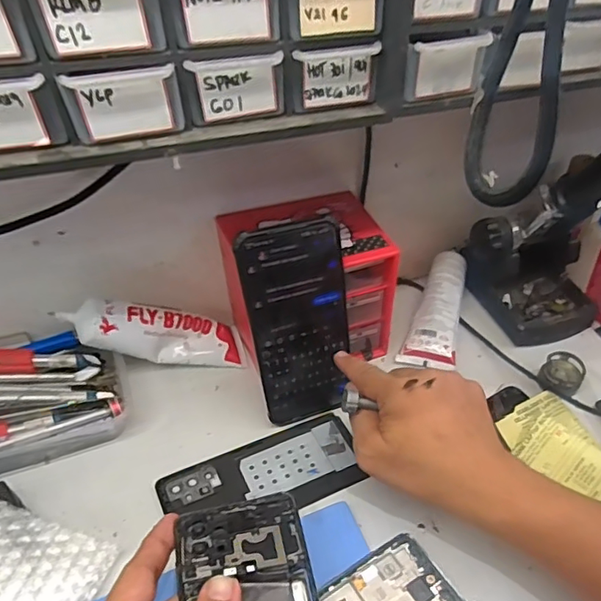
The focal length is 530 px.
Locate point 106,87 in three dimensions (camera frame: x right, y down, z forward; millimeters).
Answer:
(-86, -94, 281)

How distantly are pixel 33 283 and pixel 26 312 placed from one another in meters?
0.027

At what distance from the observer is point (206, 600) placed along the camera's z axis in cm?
26.3

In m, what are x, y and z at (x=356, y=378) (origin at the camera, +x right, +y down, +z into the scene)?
(0.044, 0.061, 0.390)

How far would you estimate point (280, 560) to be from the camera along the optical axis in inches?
11.07

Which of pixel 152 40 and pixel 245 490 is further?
pixel 245 490

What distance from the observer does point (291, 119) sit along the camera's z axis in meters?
0.318

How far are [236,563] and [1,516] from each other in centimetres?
17.0

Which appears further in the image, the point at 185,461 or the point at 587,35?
the point at 185,461

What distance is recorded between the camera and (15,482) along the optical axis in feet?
1.339

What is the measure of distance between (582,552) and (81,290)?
1.392ft

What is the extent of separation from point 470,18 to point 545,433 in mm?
283

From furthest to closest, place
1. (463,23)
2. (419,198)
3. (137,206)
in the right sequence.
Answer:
(419,198) → (137,206) → (463,23)

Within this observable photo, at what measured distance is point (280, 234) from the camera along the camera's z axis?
38.6cm

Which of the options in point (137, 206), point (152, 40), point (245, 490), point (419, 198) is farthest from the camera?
point (419, 198)

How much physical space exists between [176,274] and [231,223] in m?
0.066

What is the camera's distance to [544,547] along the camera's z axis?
285 mm

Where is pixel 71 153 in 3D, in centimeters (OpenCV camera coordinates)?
(-10.8, -6.6, 29.1)

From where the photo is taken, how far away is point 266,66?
0.302m

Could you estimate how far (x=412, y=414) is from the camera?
0.335m

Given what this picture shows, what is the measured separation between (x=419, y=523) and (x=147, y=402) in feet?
0.846

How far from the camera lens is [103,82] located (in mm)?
280

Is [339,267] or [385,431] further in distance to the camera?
[339,267]
